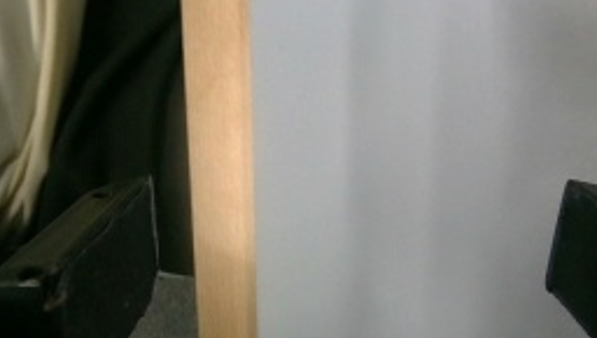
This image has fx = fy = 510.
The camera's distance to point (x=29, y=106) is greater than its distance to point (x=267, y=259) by 5.0 cm.
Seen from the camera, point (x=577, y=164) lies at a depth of 18.5 cm.
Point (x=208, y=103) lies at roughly 21.9 cm from the camera.
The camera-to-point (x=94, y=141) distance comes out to 27.6 cm.
